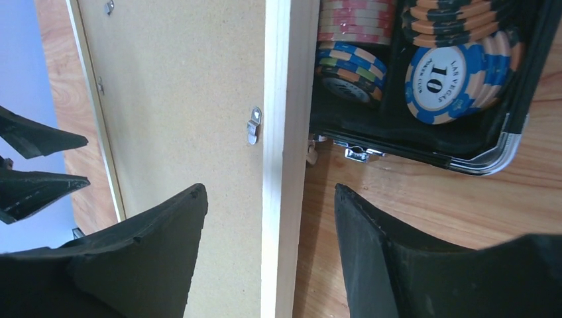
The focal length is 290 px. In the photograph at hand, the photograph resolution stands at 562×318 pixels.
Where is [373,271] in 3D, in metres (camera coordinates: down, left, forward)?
(0.033, -0.028, 0.082)

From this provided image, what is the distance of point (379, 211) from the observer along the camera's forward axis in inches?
4.14

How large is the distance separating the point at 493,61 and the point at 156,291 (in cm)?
14.3

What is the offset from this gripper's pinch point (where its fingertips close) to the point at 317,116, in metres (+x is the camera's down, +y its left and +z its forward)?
(-0.040, -0.028, 0.007)

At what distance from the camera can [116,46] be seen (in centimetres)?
29.9

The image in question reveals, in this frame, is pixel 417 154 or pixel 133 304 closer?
pixel 133 304

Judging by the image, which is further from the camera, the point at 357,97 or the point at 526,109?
the point at 357,97

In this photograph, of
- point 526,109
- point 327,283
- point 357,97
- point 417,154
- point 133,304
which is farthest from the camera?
point 327,283

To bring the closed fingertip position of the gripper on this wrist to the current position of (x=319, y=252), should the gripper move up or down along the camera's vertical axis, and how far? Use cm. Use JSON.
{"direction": "down", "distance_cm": 5.6}

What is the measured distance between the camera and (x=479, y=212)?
14.4 centimetres

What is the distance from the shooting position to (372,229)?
0.087 m

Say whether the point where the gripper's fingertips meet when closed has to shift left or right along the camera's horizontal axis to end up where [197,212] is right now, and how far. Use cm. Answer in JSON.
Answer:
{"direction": "left", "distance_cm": 3.2}

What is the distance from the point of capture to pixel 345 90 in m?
0.151

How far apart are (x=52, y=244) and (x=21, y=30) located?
1.928 ft

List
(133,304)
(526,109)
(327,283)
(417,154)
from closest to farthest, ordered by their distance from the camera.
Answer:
(133,304)
(526,109)
(417,154)
(327,283)

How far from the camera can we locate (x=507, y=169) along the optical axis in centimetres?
13.3

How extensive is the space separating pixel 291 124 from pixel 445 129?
72 millimetres

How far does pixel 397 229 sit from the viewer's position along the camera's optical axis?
3.42 inches

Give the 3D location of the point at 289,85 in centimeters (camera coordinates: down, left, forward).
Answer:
(-3.6, -0.6, 14.3)

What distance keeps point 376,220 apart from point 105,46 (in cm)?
34.7

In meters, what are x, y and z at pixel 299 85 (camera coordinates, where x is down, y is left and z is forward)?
(-0.037, -0.011, 0.145)

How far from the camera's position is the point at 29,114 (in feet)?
2.402

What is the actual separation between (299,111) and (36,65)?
883 mm

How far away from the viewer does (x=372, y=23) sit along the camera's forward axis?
125mm

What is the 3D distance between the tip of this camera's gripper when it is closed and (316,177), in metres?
0.070

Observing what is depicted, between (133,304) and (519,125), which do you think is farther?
(519,125)

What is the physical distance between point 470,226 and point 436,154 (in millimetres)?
59
